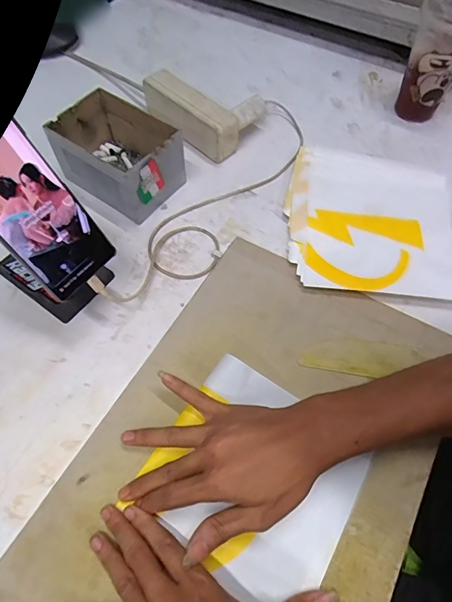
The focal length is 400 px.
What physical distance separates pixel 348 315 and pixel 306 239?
0.339ft

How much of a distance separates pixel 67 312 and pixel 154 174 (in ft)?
0.614

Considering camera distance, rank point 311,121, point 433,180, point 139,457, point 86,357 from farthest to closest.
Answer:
1. point 311,121
2. point 433,180
3. point 86,357
4. point 139,457

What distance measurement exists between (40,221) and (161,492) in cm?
25.2

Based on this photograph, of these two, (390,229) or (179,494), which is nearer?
(179,494)

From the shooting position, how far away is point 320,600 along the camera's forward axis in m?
0.303

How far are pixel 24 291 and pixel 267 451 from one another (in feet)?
1.059

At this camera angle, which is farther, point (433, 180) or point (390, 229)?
point (433, 180)

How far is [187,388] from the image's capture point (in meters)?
0.361

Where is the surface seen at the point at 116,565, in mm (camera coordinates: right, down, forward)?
(-85, 207, 310)

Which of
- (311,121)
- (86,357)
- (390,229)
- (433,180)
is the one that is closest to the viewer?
(86,357)

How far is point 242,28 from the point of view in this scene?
2.506ft

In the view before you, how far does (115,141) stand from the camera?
0.572 meters

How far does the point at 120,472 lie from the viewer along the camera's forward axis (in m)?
0.359

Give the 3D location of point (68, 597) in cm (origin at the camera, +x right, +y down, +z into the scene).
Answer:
(-12.4, 23.4, 31.4)

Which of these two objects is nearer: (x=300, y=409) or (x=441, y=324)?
(x=300, y=409)

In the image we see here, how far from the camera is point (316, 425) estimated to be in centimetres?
30.4

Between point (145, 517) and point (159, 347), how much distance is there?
0.522 ft

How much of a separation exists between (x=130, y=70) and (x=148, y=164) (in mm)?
343

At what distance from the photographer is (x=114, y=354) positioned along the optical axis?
0.415 meters

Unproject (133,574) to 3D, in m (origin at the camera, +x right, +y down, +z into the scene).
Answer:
(-0.070, 0.207, 0.300)

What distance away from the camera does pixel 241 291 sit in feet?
1.488

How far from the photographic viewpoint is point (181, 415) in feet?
1.209
